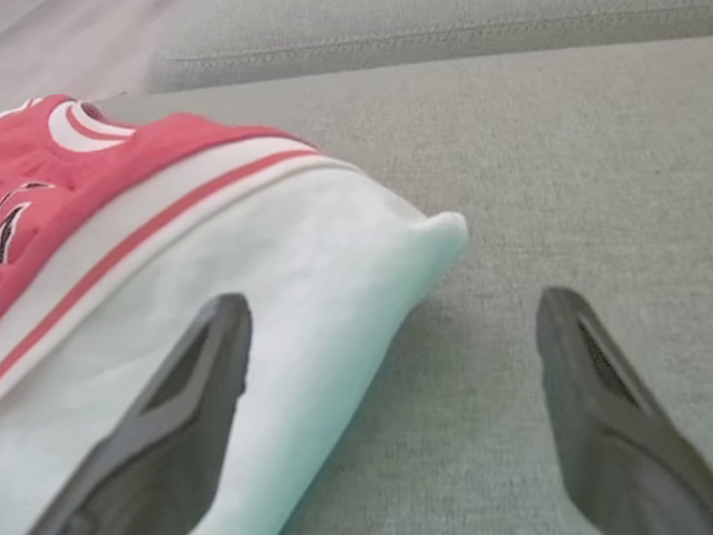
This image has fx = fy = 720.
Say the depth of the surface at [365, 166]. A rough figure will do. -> Around 0.28 meters.
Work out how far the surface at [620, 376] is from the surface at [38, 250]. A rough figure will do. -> Around 0.15 meters.
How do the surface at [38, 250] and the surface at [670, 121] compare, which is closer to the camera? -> The surface at [38, 250].
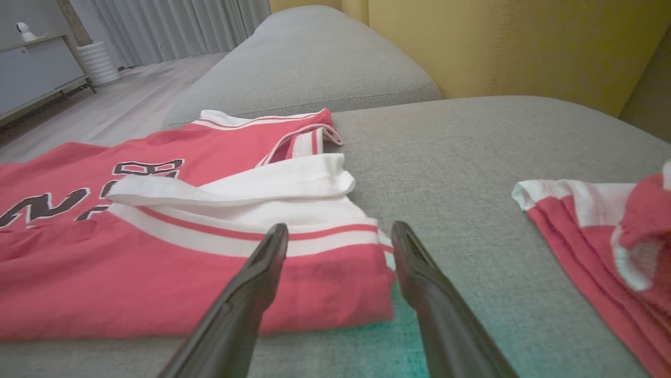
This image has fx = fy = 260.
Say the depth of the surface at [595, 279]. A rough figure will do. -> Around 0.11 meters.
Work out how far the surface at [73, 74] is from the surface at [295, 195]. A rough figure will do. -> Around 3.15 meters.
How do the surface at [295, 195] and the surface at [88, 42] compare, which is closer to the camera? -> The surface at [295, 195].
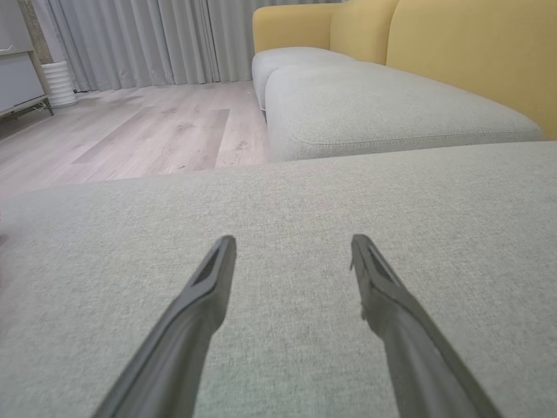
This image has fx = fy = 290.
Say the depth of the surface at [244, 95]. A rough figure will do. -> Around 2.66 meters.
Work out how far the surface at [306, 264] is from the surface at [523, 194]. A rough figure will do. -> Around 0.21 meters.
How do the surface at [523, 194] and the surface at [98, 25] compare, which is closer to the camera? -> The surface at [523, 194].
